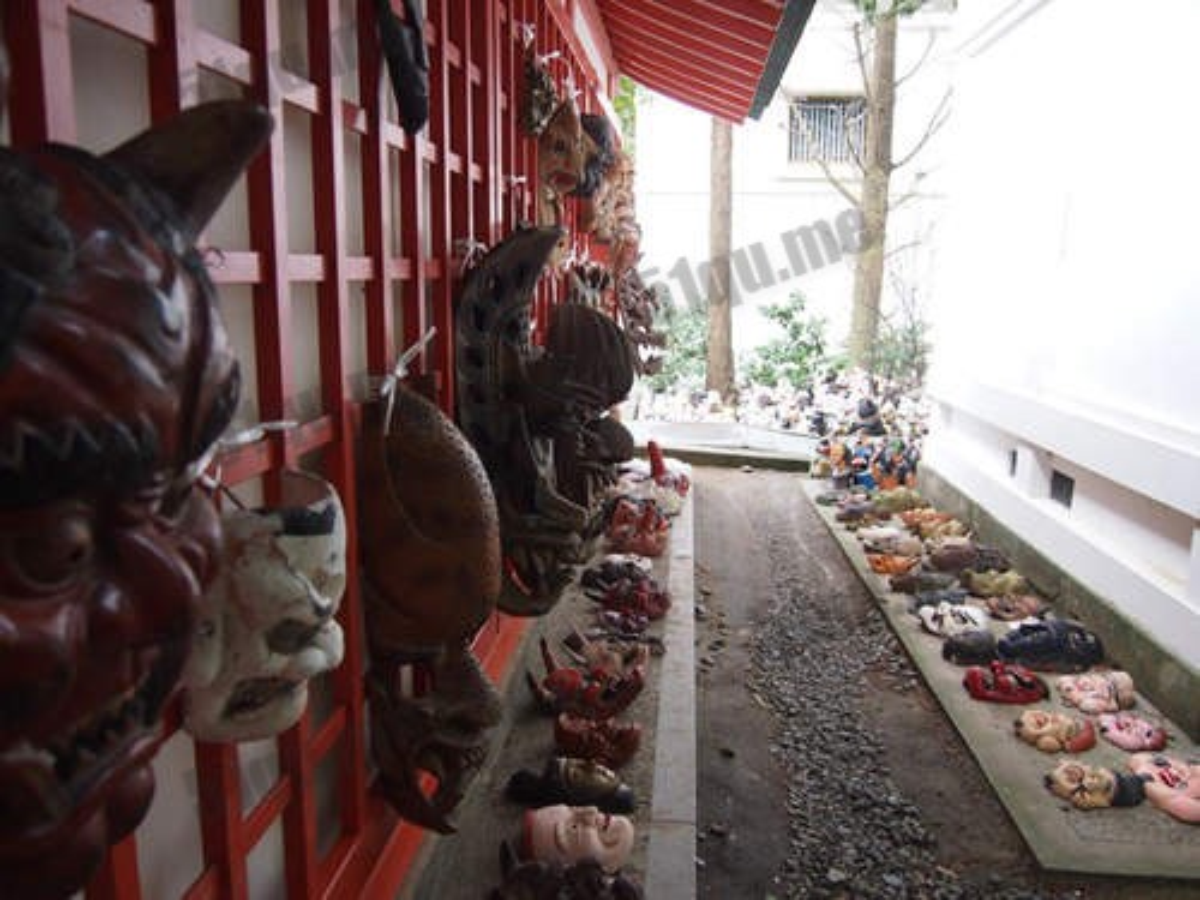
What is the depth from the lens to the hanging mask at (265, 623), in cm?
103.1
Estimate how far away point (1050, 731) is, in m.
4.125
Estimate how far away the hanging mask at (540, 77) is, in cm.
345.5
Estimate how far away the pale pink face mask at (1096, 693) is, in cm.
456.6
